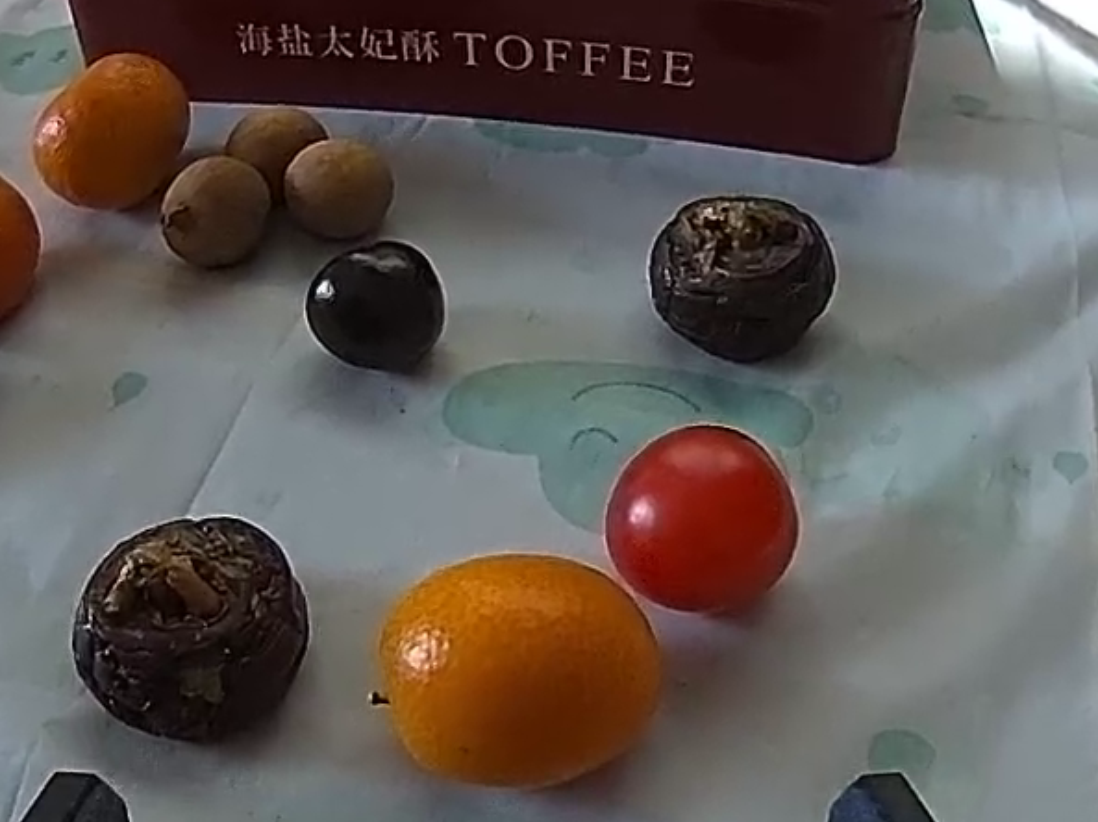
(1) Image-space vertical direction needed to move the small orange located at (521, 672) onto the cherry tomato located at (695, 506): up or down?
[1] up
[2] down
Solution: [1] up
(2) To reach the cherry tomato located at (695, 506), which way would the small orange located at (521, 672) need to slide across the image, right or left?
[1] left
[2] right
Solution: [2] right
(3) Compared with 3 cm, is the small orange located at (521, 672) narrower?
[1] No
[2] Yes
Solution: [1] No
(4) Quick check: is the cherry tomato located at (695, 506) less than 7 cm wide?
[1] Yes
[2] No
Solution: [1] Yes
